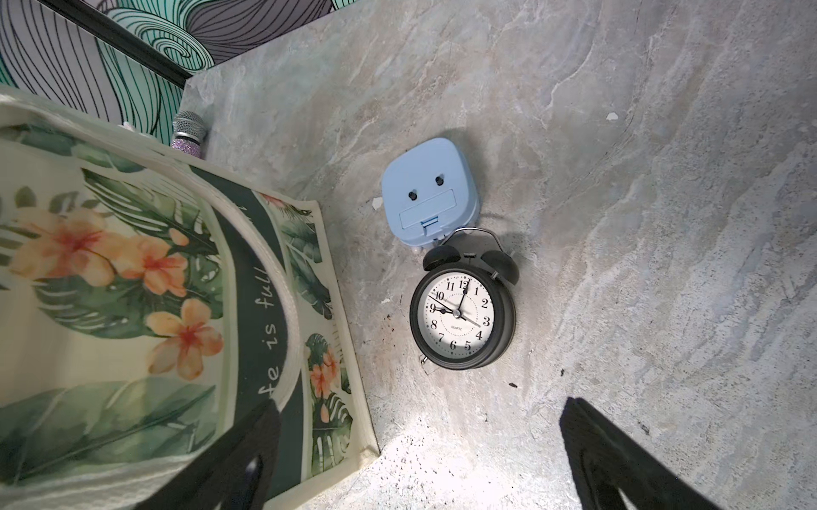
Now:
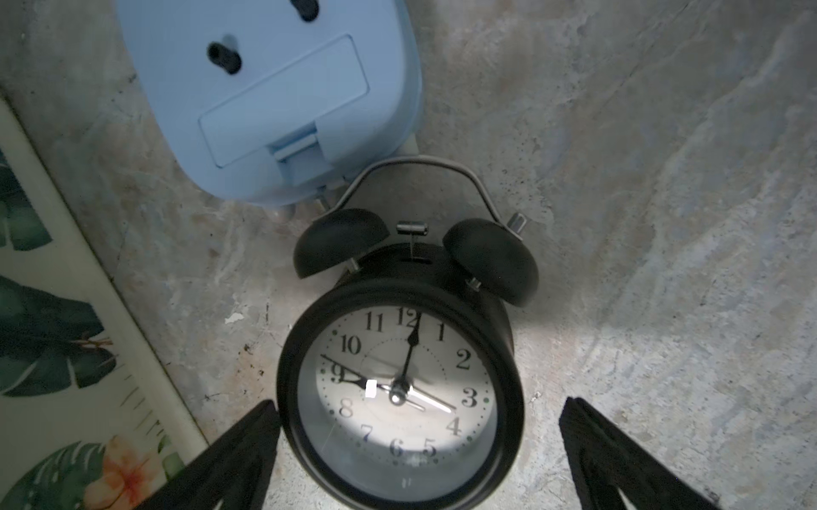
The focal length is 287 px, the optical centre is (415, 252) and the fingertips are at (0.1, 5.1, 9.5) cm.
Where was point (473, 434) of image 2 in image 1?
[486, 338]
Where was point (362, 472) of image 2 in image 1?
[440, 351]
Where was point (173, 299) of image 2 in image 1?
[361, 291]
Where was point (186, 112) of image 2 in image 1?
[396, 211]
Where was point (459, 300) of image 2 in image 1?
[486, 276]
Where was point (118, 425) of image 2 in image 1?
[330, 341]
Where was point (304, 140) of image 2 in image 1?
[433, 220]
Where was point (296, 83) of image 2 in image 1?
[433, 202]
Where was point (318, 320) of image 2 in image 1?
[427, 281]
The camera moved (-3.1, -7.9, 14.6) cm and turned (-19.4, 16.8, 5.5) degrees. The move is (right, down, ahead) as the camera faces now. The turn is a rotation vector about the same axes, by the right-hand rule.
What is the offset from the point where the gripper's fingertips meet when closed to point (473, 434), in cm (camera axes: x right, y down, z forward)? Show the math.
In image 1: (486, 338)
Lens distortion: small
Corrected for the turn = (486, 338) rotated by (19.4, -16.8, -5.5) degrees = (402, 234)
Parallax in y = 234 − 434 = -200 px
Pixels from centre = 234 − 252 = -18 px
Depth = (focal length × move down − pixels from centre × move ahead) / parallax = (287 × (-7.9) − (-18) × 14.6) / (-200) = (-2267.3 − (-262.8)) / (-200) = -2004.5 / (-200) = 10.0 cm
Right of the camera ≈ 2.0 cm
Down from the camera ≈ 5.9 cm
Offset = (right, down, depth) − fingertips = (2.0, 5.9, 10.0) − (0.1, 5.1, 9.5) = (1.9, 0.8, 0.5) cm
Between the fingers? maybe
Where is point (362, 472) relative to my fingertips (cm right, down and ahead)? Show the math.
In image 1: (440, 351)
Lens distortion: small
Corrected for the turn = (440, 351) rotated by (19.4, -16.8, -5.5) degrees = (360, 252)
Parallax in y = 252 − 472 = -220 px
Pixels from centre = 252 − 252 = 0 px
Depth = (focal length × move down − pixels from centre × move ahead) / parallax = (287 × (-7.9) − 0 × 14.6) / (-220) = (-2267.3 − 0) / (-220) = -2267.3 / (-220) = 10.3 cm
Right of the camera ≈ -1.9 cm
Down from the camera ≈ 7.4 cm
Offset = (right, down, depth) − fingertips = (-1.9, 7.4, 10.3) − (0.1, 5.1, 9.5) = (-2.0, 2.3, 0.8) cm
Between the fingers? no
